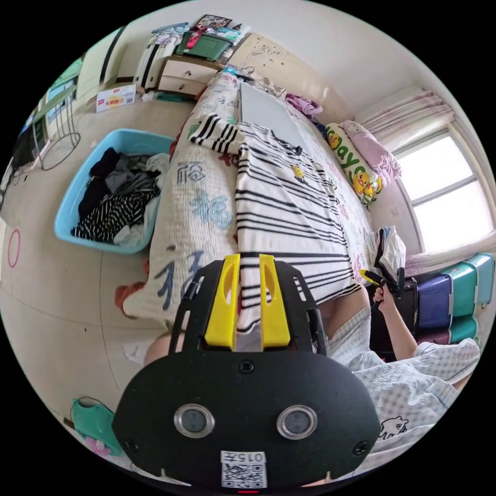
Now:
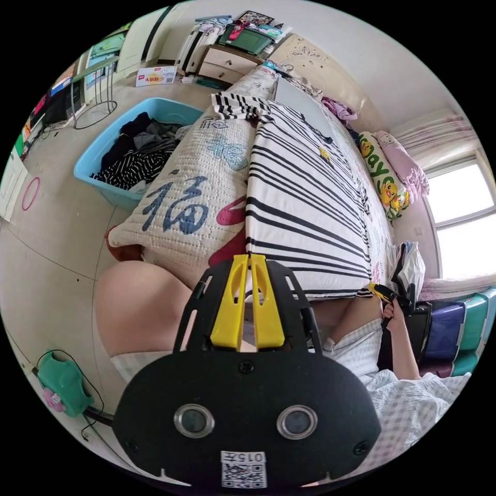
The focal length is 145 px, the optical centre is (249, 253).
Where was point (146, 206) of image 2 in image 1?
[159, 289]
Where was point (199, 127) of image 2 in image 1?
[176, 181]
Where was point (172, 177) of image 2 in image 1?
[172, 255]
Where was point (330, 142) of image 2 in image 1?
[300, 152]
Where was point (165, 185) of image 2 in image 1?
[167, 265]
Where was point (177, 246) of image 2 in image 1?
hidden
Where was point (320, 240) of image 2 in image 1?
[302, 264]
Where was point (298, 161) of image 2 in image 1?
[276, 193]
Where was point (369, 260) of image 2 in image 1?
[348, 259]
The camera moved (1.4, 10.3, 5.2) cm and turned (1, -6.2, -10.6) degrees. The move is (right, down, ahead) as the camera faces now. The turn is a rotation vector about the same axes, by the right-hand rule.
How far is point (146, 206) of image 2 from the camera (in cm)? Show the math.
Match in image 1: (159, 289)
Lens distortion: too large to triangulate
Depth ≈ 17.0 cm
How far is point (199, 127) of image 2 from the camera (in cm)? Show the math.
Match in image 1: (176, 181)
Lens distortion: too large to triangulate
Depth ≈ 24.0 cm
